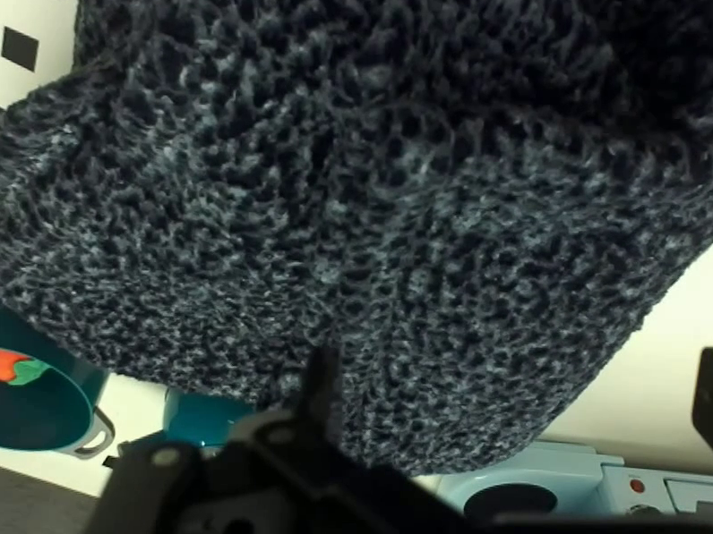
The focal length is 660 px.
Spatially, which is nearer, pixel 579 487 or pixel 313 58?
pixel 313 58

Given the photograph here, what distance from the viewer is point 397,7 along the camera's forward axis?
21.0 cm

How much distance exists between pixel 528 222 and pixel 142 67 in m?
0.148

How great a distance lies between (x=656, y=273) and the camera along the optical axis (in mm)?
272

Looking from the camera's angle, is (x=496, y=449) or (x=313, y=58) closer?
(x=313, y=58)

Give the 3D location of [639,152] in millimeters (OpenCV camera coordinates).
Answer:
(94, -38, 215)

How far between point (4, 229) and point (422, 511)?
0.327 meters

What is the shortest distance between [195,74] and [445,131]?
0.088m

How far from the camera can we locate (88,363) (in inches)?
18.06

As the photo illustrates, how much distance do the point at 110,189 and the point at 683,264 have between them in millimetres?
249

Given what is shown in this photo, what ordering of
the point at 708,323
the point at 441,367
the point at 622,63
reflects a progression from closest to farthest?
the point at 622,63, the point at 441,367, the point at 708,323

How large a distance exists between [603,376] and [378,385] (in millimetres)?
293

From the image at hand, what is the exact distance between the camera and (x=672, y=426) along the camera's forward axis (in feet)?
1.934

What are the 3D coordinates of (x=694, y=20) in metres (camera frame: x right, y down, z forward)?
(0.125, -0.092, 0.241)

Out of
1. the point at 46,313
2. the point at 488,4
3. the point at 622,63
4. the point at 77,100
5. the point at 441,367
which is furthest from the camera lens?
the point at 46,313

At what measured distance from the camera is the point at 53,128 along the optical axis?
295mm

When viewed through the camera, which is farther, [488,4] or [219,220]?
[219,220]

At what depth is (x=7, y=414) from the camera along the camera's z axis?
496mm

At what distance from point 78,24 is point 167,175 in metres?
0.093

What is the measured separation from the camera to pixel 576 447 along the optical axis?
61.0 cm

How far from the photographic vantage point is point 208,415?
50.6 cm

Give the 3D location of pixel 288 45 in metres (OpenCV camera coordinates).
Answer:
(-0.023, -0.076, 0.227)

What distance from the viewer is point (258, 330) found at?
34.5cm
